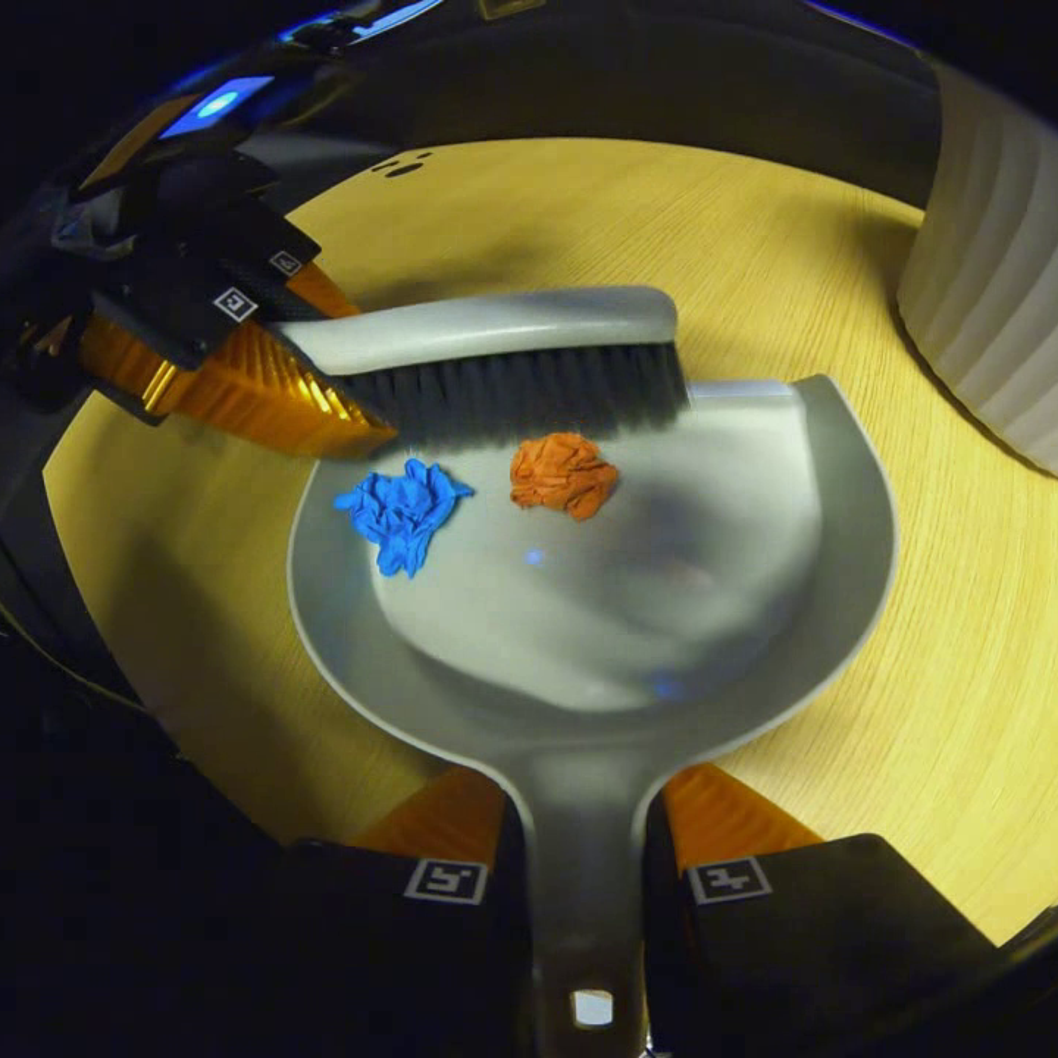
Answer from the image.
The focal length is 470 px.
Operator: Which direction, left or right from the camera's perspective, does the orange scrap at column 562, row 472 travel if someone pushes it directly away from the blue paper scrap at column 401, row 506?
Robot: right
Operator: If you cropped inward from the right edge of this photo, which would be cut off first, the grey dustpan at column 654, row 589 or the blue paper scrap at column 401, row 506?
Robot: the grey dustpan
